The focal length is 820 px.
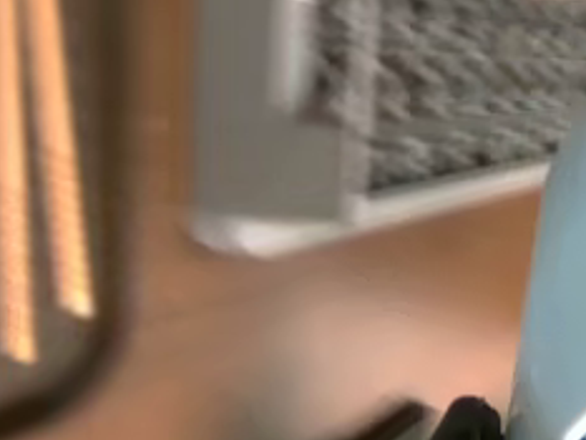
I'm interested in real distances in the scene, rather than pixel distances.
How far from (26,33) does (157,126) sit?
0.263 feet

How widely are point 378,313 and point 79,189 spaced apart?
271mm

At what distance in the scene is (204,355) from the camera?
1.544 feet

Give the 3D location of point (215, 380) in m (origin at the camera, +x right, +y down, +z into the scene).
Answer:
(-0.039, 0.088, 0.481)

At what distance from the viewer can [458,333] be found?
2.301 feet

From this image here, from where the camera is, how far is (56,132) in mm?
373

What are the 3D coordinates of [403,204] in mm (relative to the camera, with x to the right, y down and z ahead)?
(74, -10, 542)

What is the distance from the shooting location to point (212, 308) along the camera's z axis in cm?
46.9

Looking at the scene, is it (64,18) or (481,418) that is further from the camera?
(64,18)

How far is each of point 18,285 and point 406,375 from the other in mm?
343

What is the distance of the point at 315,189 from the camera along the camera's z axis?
1.271 ft

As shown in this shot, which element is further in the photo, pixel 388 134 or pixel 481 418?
pixel 388 134

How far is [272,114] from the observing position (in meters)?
0.397

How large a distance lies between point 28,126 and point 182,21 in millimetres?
94

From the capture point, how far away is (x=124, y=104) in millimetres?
393

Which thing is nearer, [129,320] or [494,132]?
[129,320]

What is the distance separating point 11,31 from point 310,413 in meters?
0.311

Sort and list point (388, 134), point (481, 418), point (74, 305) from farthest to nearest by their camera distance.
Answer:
point (388, 134), point (74, 305), point (481, 418)

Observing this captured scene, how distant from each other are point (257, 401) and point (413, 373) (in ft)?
0.590

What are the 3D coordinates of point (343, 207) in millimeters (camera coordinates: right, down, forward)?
(24, -6, 379)

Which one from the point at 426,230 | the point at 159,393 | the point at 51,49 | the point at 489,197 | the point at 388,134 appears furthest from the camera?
the point at 489,197

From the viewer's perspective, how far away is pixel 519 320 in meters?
0.793

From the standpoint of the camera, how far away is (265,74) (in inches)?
15.64
